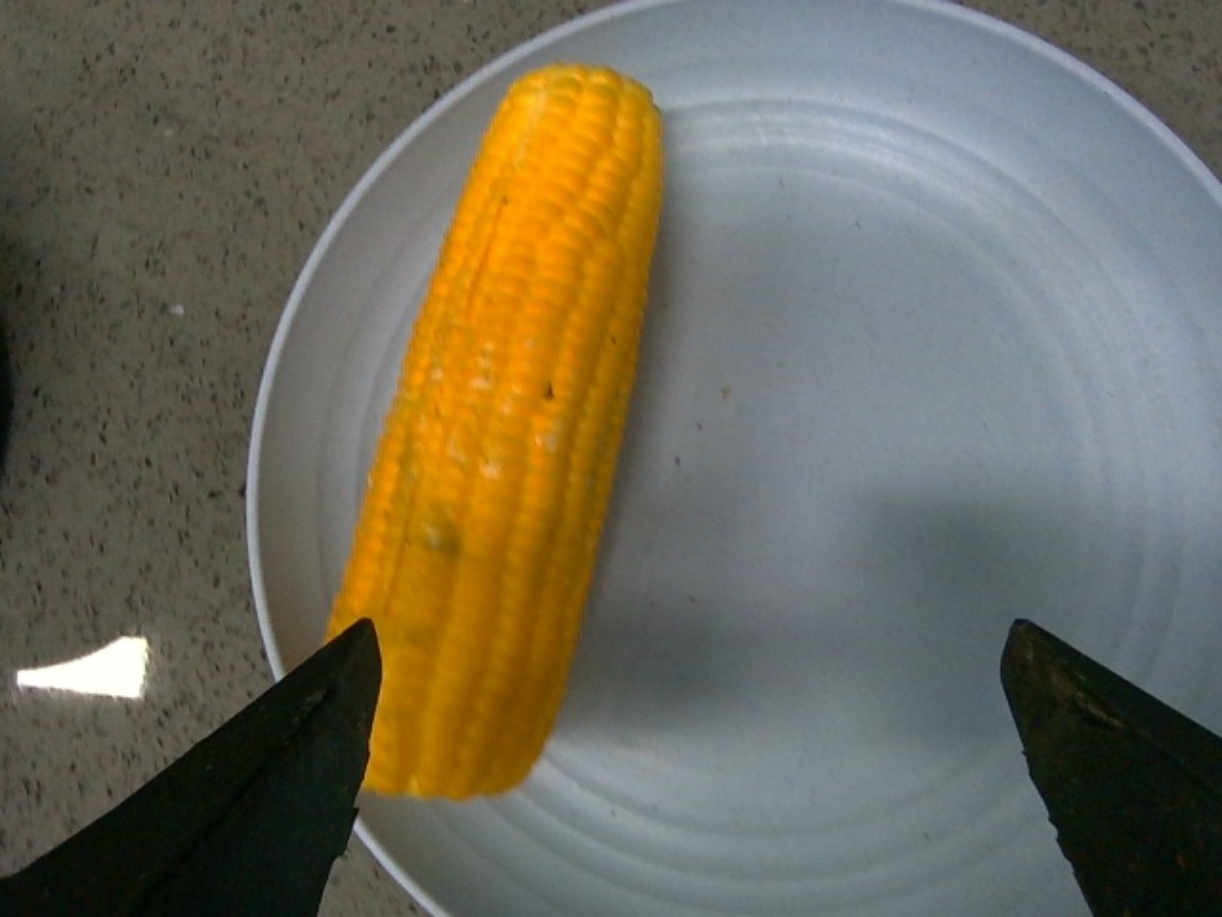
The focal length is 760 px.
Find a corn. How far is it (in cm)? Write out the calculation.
Position in the image: (493, 463)
Endpoints: (412, 793), (594, 67)
Size in the image = √((594 − 412)² + (793 − 67)²) = 748 px
Real size ≈ 14.9 cm
Depth = focal length × real size ÷ size in the image = 760 × 14.9 ÷ 748 = 15.1 cm
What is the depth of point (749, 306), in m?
0.182
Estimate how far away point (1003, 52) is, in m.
0.159
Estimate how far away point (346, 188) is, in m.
0.204
